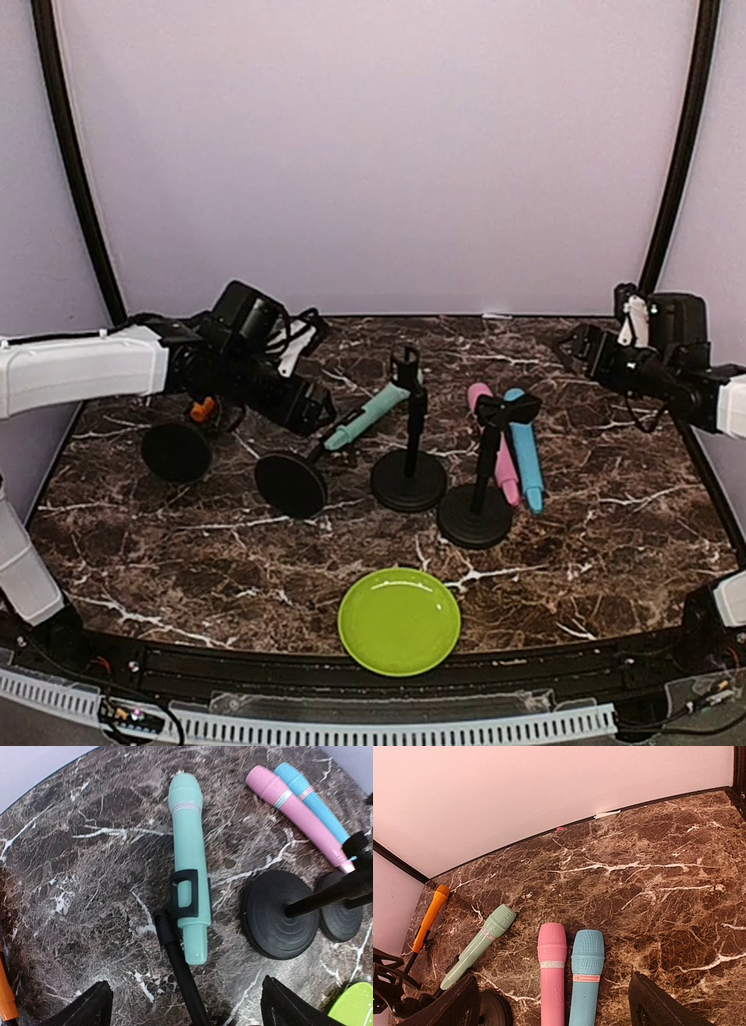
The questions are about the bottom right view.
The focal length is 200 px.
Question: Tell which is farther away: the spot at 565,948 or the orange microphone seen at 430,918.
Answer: The orange microphone seen at 430,918, I'd say.

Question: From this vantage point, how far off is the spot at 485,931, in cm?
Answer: Around 35.9 centimetres.

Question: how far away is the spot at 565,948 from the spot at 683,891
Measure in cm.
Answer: Somewhere around 19.4 centimetres.

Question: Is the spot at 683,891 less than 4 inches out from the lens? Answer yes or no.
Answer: No

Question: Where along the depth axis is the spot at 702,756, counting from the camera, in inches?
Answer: It's about 10.4 inches away.

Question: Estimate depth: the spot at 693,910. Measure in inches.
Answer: Depth: 9.1 inches.

